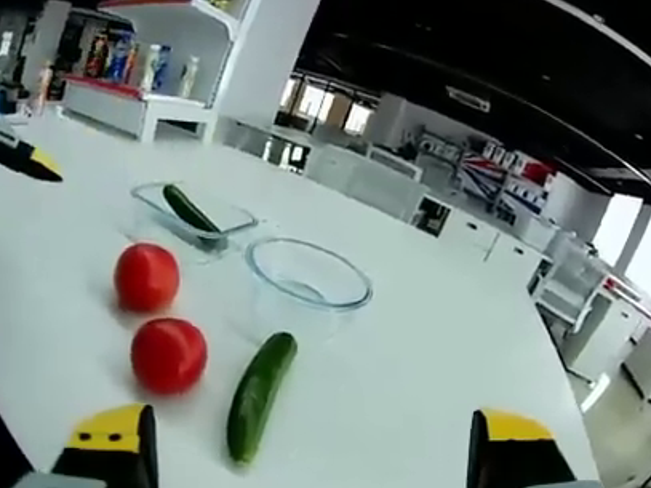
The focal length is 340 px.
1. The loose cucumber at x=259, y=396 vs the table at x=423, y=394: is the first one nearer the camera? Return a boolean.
True
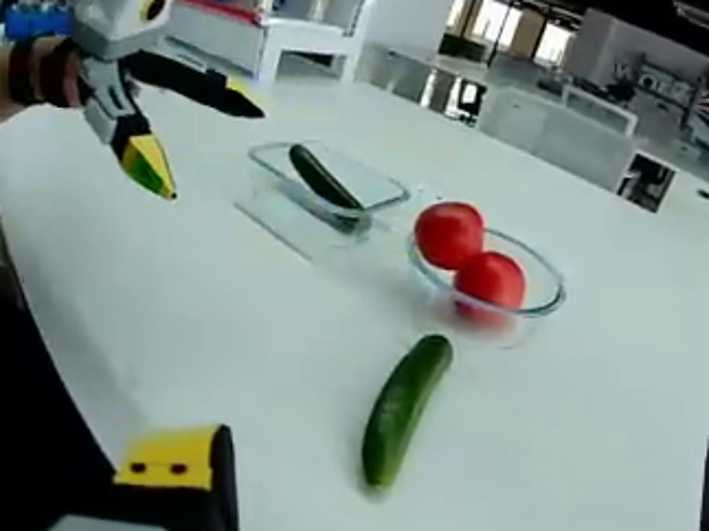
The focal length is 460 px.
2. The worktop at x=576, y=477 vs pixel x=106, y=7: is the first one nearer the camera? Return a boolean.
False
